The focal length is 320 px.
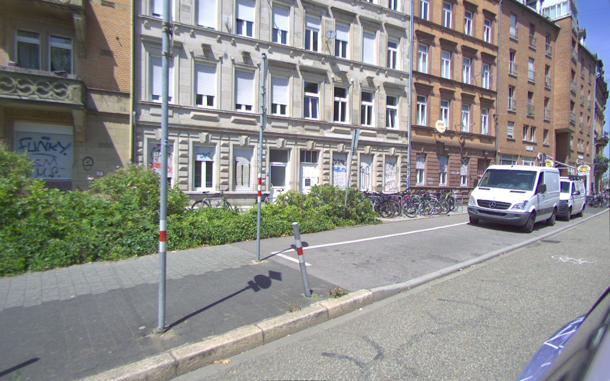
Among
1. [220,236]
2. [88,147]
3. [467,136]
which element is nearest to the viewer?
[220,236]

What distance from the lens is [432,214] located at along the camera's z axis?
14.1 m

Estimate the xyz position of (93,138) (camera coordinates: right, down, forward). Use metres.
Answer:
(-8.30, -1.86, 12.63)

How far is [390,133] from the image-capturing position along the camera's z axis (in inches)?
751

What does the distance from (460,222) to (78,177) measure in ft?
48.7

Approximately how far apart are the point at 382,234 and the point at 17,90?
1301 centimetres

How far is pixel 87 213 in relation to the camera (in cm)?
675

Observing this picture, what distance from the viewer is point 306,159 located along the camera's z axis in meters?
17.1

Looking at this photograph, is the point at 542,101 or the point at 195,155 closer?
the point at 195,155

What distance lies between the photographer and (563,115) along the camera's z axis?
92.4ft

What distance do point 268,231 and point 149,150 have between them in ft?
28.3

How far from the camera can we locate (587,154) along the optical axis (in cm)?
3363

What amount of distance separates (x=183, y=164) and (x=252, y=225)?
779 centimetres

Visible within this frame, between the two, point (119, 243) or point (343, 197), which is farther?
point (343, 197)

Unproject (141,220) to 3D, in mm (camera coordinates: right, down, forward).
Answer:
(-3268, 662, 6466)

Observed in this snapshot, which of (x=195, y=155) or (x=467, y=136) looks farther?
(x=467, y=136)

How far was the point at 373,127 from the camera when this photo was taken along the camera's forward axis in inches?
728

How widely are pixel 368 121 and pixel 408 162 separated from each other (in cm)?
369

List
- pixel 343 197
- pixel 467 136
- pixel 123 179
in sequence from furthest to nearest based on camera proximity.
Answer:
pixel 467 136
pixel 343 197
pixel 123 179

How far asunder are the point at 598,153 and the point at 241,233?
47.5 m

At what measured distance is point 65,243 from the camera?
5.40 meters

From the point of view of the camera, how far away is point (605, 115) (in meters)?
40.8

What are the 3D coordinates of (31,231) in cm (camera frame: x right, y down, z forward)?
(-444, 72, 521)
